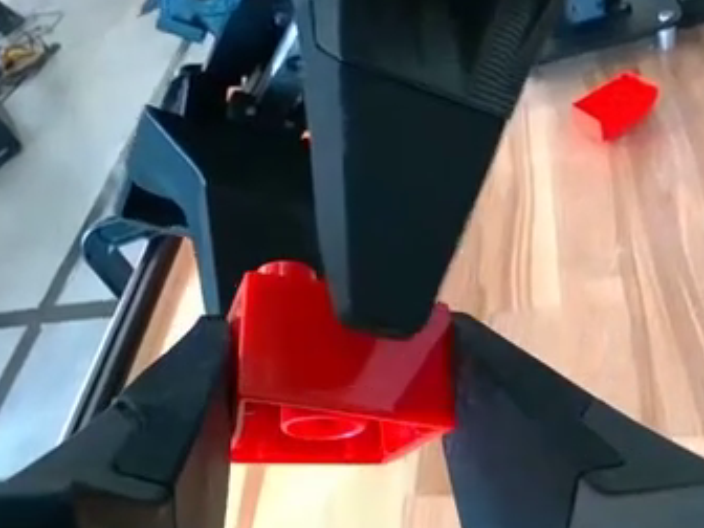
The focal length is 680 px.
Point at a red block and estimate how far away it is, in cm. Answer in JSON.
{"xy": [346, 399], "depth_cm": 9.1}
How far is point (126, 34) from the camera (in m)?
3.946
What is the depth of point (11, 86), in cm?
416.8
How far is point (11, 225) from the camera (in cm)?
289.8
